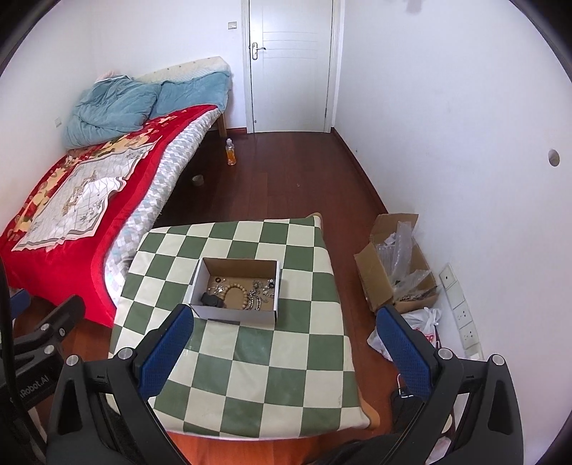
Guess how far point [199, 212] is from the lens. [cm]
I'd say 136.0cm.
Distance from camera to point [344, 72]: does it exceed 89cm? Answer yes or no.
yes
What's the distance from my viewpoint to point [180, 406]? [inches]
Its depth is about 12.5in.
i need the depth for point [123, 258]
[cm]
Depth: 55.8cm.
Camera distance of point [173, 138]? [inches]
Roughly 42.0in from the viewpoint.
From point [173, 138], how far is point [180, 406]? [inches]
approx 50.4in
